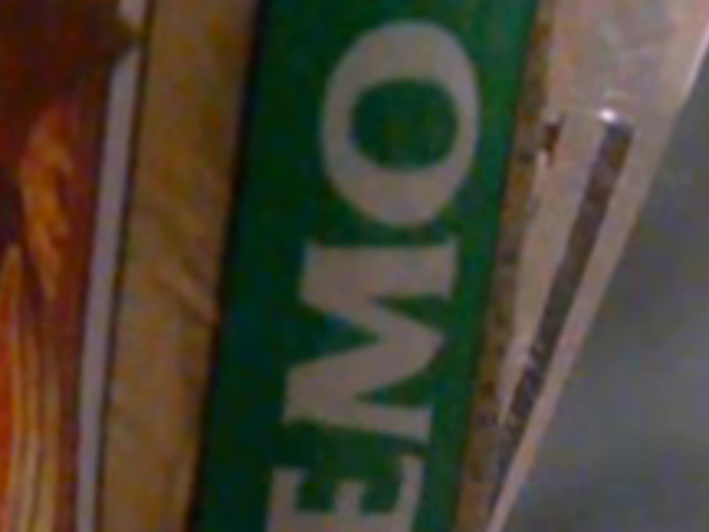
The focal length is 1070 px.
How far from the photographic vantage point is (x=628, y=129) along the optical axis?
5.41 inches

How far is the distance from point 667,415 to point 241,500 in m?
0.10

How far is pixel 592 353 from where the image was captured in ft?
0.47

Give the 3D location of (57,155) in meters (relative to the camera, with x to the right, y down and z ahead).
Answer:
(-0.016, -0.006, 0.058)

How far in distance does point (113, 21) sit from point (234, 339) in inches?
0.70

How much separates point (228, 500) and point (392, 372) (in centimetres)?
1.1

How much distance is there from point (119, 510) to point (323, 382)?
13mm

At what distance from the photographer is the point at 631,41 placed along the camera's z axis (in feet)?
0.44

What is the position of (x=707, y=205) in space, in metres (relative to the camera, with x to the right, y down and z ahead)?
(0.043, -0.007, 0.139)

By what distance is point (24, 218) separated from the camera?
60 millimetres

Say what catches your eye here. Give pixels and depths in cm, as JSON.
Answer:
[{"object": "snack packet", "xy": [254, 307], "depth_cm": 5.6}]

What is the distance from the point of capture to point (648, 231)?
140 mm

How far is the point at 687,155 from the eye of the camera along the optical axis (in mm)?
138

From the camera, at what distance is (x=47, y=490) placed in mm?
59

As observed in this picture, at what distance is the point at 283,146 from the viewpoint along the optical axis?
0.06 meters
